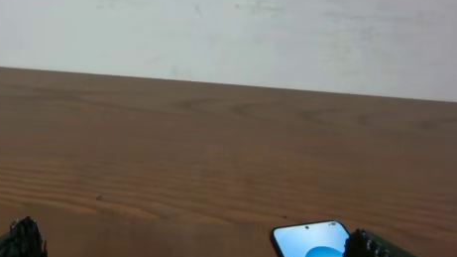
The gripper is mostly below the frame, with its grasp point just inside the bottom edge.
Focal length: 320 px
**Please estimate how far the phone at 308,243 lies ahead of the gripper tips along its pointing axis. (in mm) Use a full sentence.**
The along-axis distance from the fingertips to the phone at 308,243 works out to 153 mm.

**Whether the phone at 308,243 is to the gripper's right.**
Yes

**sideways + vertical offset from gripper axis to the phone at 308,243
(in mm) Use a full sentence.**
Aligning the claw with the phone at 308,243 in the gripper frame takes 107 mm to the right and 151 mm down.

